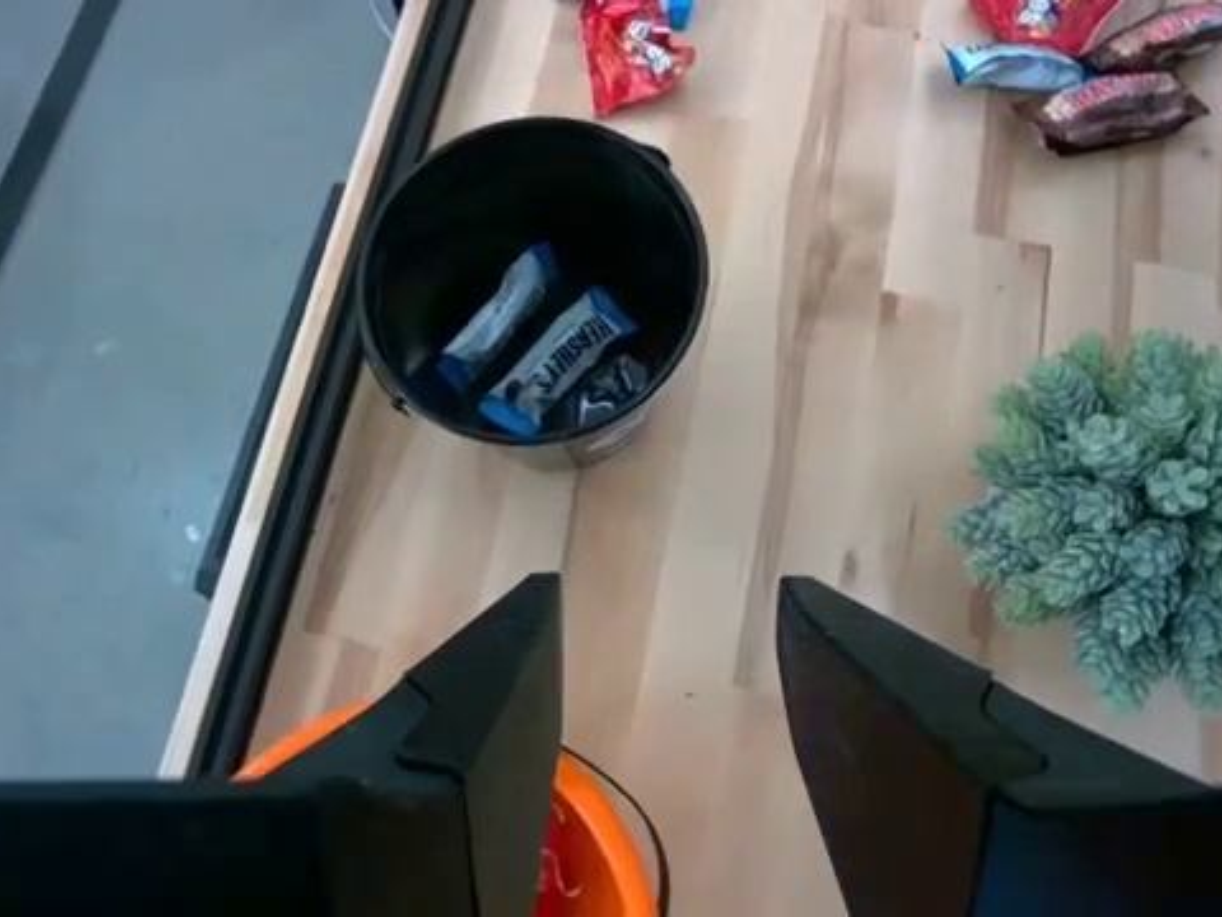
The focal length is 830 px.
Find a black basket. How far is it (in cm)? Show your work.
Position in the image: (400, 255)
Edge pixels: (479, 439), (585, 122)
Span in the image = √((585 - 479)² + (439 - 122)²) = 334 px
Actual span ≈ 16.4 cm
Depth = focal length · actual span / span in the image = 830 · 16.4 / 334 = 40.8 cm
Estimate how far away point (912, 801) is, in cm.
7.0
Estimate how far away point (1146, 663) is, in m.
0.307
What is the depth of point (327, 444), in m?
0.440
